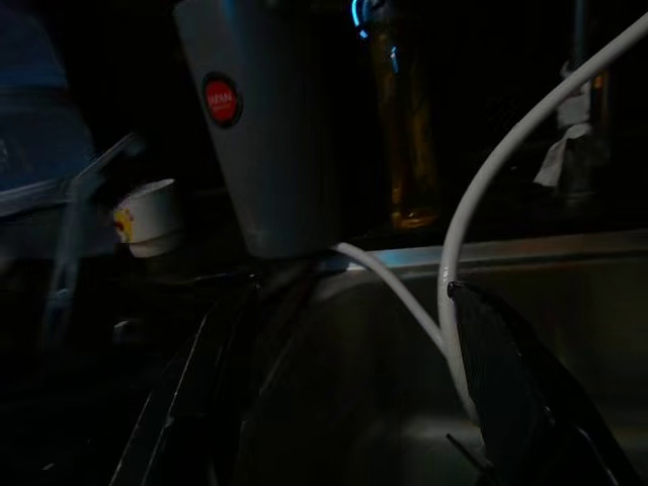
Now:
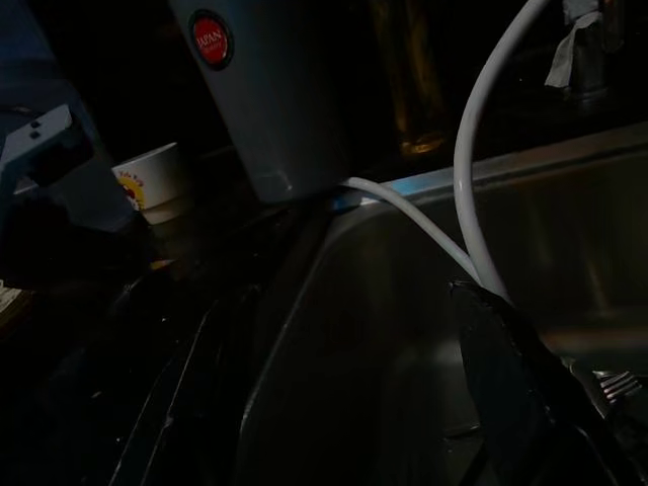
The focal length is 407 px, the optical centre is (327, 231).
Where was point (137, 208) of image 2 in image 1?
[123, 240]
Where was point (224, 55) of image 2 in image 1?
[231, 116]
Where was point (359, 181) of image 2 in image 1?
[348, 247]
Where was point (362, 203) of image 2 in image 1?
[349, 268]
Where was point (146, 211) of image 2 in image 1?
[132, 244]
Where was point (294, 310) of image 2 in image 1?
[266, 379]
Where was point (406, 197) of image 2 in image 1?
[392, 270]
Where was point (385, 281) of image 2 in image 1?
[361, 351]
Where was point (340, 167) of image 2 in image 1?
[330, 232]
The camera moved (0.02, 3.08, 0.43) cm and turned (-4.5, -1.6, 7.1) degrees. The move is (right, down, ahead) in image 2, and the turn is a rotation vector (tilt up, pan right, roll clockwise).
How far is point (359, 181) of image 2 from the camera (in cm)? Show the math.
Same point in image 1: (348, 247)
Lens distortion: small
Corrected for the turn = (348, 247) rotated by (4.5, 1.6, -7.1) degrees = (359, 212)
Parallax in y = 212 - 181 = 31 px
Pixels from centre = 212 - 231 = -19 px
Depth = (focal length × move down - pixels from centre × move ahead) / parallax = (407 × 3.08 - (-19) × 0.43) / 31 = (1253.56 - (-8.17)) / 31 = 1261.73 / 31 = 40.7 cm
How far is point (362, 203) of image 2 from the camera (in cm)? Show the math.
Same point in image 1: (349, 268)
Lens distortion: small
Corrected for the turn = (349, 268) rotated by (4.5, 1.6, -7.1) degrees = (363, 232)
Parallax in y = 232 - 203 = 29 px
Pixels from centre = 232 - 231 = 1 px
Depth = (focal length × move down - pixels from centre × move ahead) / parallax = (407 × 3.08 - 1 × 0.43) / 29 = (1253.56 - 0.43) / 29 = 1253.13 / 29 = 43.2 cm
